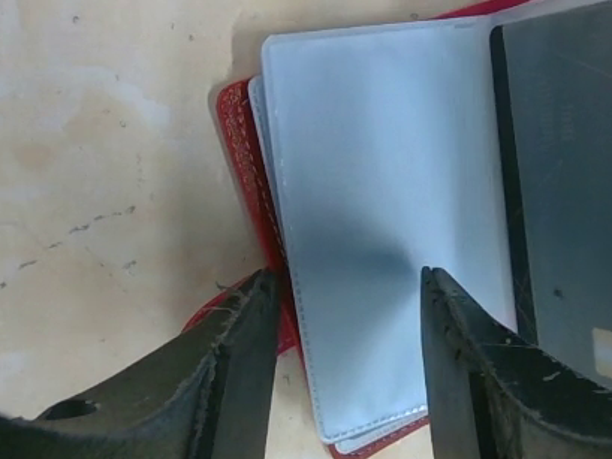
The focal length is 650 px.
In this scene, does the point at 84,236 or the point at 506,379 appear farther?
the point at 84,236

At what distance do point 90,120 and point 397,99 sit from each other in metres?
0.067

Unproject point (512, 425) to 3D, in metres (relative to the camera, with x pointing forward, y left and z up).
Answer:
(0.067, -0.022, -0.020)

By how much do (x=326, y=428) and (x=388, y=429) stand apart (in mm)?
18

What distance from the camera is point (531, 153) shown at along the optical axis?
151 millimetres

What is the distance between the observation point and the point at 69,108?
131mm

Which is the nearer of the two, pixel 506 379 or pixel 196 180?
pixel 506 379

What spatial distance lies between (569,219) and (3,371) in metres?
0.127

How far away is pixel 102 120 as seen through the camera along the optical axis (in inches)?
5.27

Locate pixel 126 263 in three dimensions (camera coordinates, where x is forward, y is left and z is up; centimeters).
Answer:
(14.3, 3.9, -0.7)

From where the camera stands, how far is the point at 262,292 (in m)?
0.129

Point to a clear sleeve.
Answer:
[374,172]

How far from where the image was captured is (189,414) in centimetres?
7.5

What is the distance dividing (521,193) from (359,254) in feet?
0.142

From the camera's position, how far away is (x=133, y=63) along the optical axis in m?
0.133

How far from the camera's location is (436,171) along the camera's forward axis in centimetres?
15.5

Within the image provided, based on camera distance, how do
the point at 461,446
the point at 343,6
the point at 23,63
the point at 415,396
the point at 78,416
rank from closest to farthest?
1. the point at 78,416
2. the point at 461,446
3. the point at 23,63
4. the point at 343,6
5. the point at 415,396

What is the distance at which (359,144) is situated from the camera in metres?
0.148
